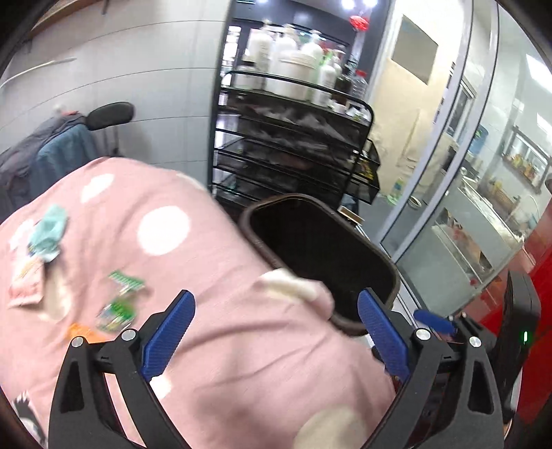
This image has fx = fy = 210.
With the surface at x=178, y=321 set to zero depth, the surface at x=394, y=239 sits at 1131 millimeters.
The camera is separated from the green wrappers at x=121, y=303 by 186 millimeters.
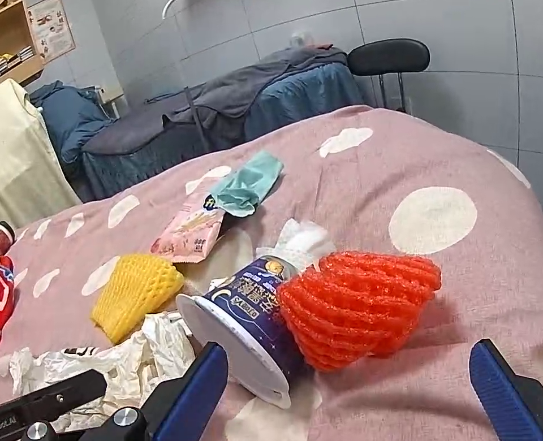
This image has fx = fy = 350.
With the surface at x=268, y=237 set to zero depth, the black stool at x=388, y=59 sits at 775 millimeters.
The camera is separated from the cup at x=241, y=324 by 168 millimeters.
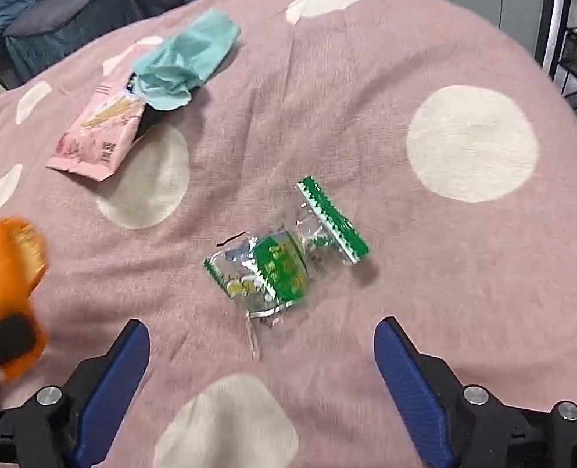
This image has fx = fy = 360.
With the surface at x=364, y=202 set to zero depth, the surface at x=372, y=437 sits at -71 millimeters.
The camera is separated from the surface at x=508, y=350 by 99 millimeters.
